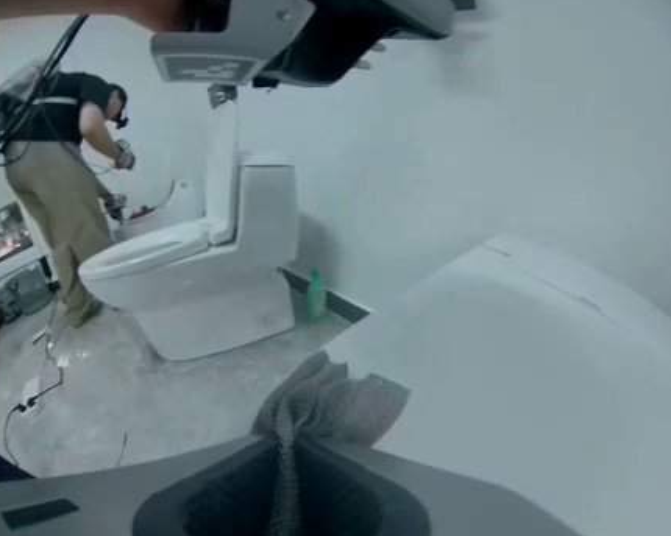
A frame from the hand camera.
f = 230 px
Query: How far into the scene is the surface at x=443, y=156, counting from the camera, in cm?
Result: About 60.3 cm.
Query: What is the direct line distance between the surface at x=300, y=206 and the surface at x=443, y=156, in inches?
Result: About 24.6 in.
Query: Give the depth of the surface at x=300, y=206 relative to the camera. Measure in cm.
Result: About 105.3 cm.
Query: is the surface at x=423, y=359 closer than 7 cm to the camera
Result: Nope.
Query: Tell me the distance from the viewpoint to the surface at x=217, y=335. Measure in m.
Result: About 0.785 m.
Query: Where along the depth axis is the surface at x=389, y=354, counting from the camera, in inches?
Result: About 6.8 in.
